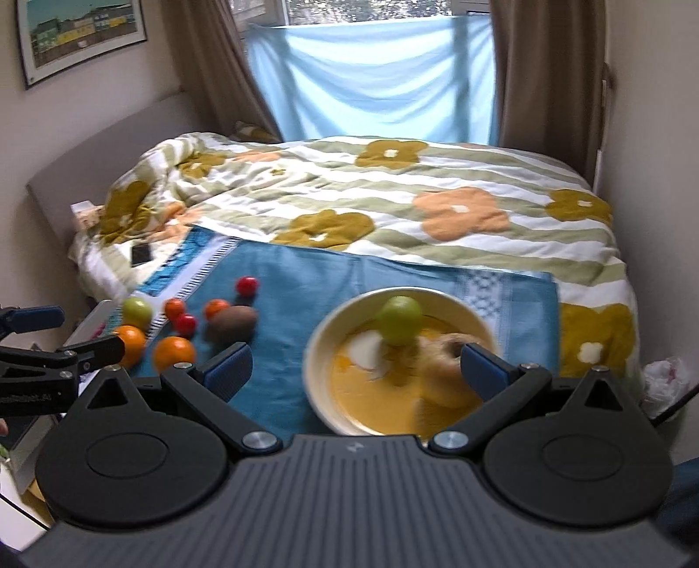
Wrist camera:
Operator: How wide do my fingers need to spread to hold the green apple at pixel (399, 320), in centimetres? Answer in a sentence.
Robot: Edge to edge, the green apple at pixel (399, 320) spans 5 cm.
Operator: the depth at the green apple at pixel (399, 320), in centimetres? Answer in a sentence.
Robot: The green apple at pixel (399, 320) appears at a camera distance of 34 cm.
